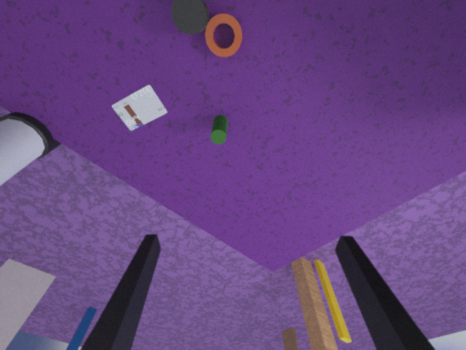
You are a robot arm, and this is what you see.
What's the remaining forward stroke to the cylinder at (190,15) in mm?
267

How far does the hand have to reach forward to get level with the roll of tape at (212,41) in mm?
296

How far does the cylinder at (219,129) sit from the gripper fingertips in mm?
254

